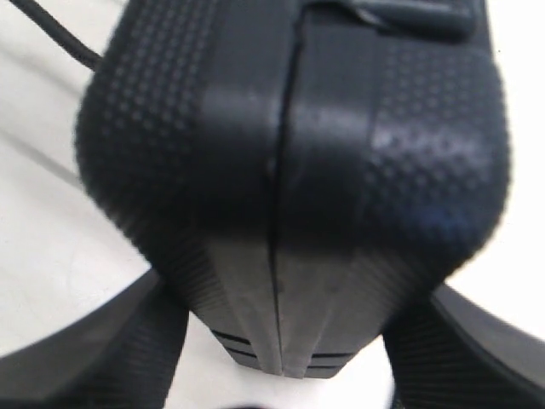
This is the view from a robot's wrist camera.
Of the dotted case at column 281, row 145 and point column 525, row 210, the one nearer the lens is the dotted case at column 281, row 145.
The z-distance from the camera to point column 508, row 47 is 410 mm.
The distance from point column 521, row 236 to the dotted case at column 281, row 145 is 310 mm.
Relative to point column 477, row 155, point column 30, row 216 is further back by 193 mm.
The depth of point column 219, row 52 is 55 mm.
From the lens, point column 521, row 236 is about 303 mm away.
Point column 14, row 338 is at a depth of 214 mm.
